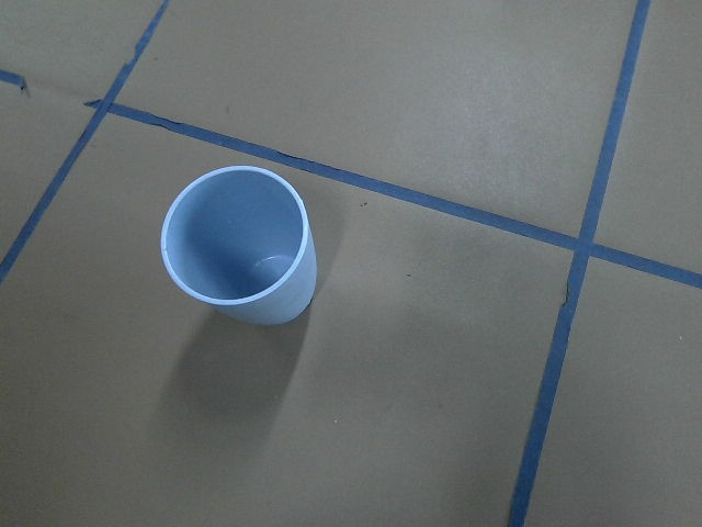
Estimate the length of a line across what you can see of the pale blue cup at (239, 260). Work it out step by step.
Actual span ~ 8.4 cm
Edge pixels: (239, 166), (239, 318)
Span in pixels = 318 - 166 = 152 px
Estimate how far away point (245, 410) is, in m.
0.337
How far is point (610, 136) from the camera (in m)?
0.387
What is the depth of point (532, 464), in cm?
31.4
